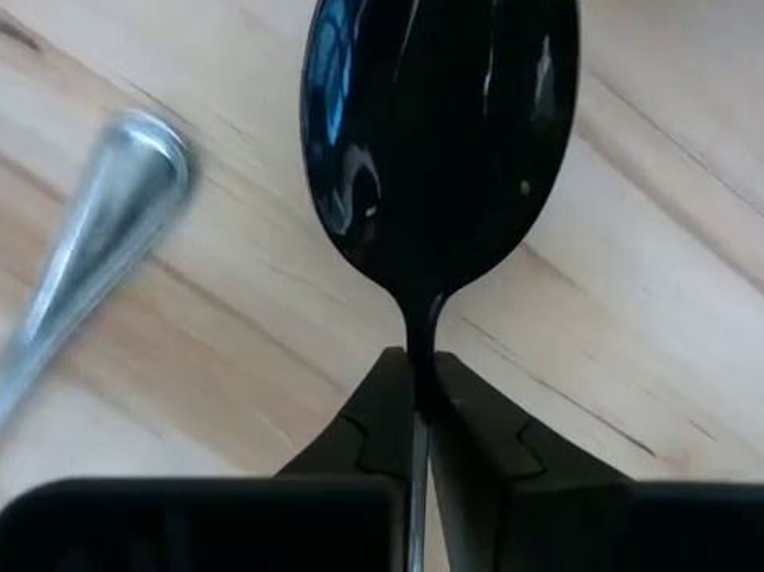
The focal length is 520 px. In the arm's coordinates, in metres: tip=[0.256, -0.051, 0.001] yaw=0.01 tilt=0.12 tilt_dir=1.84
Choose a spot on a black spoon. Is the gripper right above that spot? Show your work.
Black spoon: at (439, 82)
Going straight down, the gripper lands at: (420, 349)
Error right in the picture ≈ 0.000 m
Error up in the picture ≈ 0.056 m
Picture right, in the arm's axes = (cos(yaw), sin(yaw)) = (cos(0.01), sin(0.01)) = (1.000, 0.010)
Picture up, in the arm's axes = (-sin(yaw), cos(yaw)) = (-0.010, 1.000)
Move = error right × picture right + error up × picture up = 0.000 × (1.000, 0.010) + 0.056 × (-0.010, 1.000) = (-0.001, 0.056) m
Goal = tip + move = (0.256, -0.051) + (-0.001, 0.056) = (0.255, 0.005) m
Length of the move = √((-0.001)² + 0.056²) = 0.056 m
Lined up (within 0.02 m)? 0.056 ≥ 0.02, so no
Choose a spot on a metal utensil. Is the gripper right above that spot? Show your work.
Metal utensil: at (137, 179)
Going straight down, the gripper lands at: (420, 349)
Error right in the picture ≈ -0.062 m
Error up in the picture ≈ 0.040 m
Picture right, in the arm's axes = (cos(yaw), sin(yaw)) = (cos(0.01), sin(0.01)) = (1.000, 0.010)
Picture up, in the arm's axes = (-sin(yaw), cos(yaw)) = (-0.010, 1.000)
Move = error right × picture right + error up × picture up = -0.062 × (1.000, 0.010) + 0.040 × (-0.010, 1.000) = (-0.062, 0.039) m
Goal = tip + move = (0.256, -0.051) + (-0.062, 0.039) = (0.194, -0.012) m
Length of the move = √((-0.062)² + 0.039²) = 0.073 m
Lined up (within 0.02 m)? 0.073 ≥ 0.02, so no
